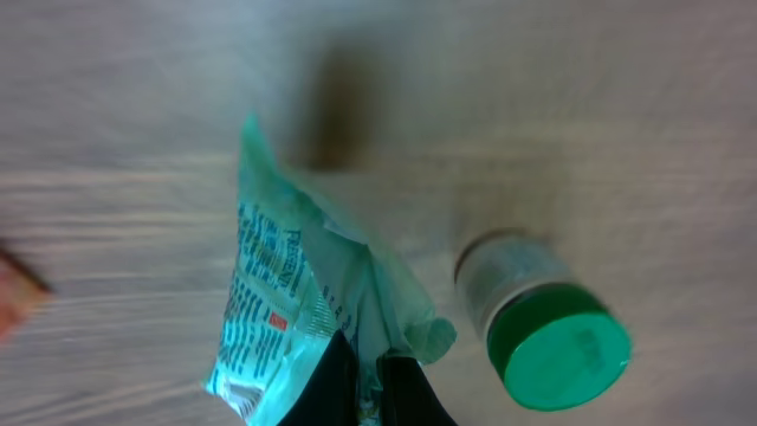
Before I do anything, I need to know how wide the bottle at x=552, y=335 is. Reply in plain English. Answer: For the bottle at x=552, y=335, the width is 5.9 cm.
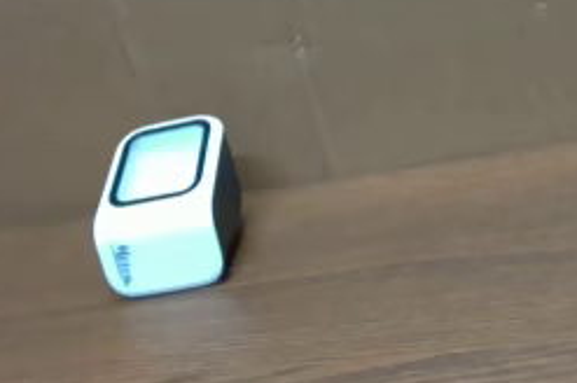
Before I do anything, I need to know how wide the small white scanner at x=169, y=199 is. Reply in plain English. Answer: For the small white scanner at x=169, y=199, the width is 10.1 cm.
